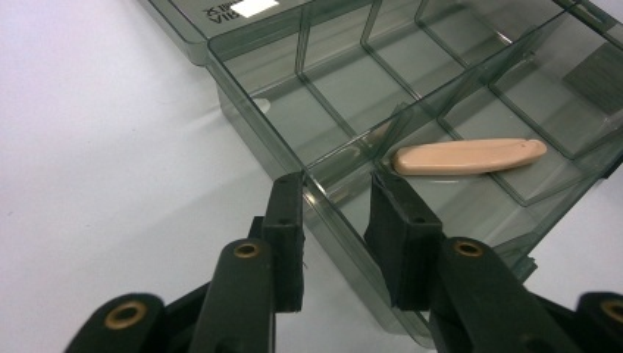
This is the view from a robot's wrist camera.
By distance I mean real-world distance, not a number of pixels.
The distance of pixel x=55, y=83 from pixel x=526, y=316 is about 19.7 cm.
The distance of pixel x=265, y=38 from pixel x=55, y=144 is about 10.2 cm.
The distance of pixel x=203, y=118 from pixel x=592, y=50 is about 21.7 cm.
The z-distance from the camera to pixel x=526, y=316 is 5.0 cm.
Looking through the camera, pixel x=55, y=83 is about 15.0 cm away.
